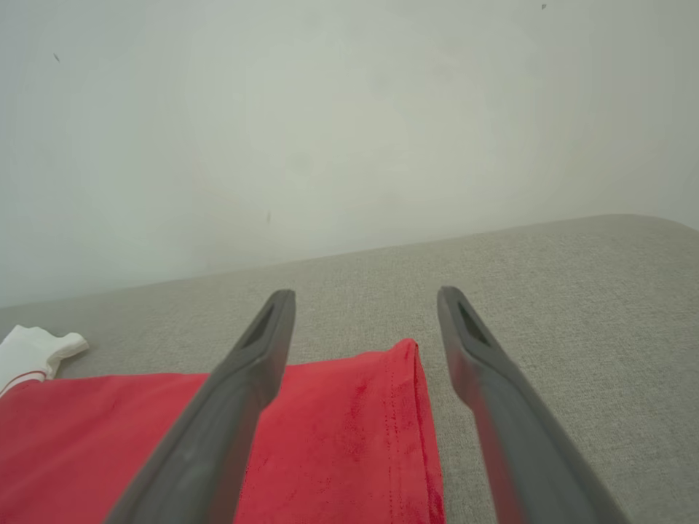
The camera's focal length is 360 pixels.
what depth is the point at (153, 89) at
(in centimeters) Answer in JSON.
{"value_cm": 46.7}
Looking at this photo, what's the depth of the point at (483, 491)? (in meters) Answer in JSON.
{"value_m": 0.152}
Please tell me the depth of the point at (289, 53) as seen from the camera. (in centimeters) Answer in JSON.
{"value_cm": 43.9}
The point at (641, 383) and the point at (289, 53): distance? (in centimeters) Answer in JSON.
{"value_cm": 46.9}
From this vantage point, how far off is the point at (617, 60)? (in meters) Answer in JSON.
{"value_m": 0.410}
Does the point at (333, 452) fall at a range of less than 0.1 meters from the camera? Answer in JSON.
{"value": false}
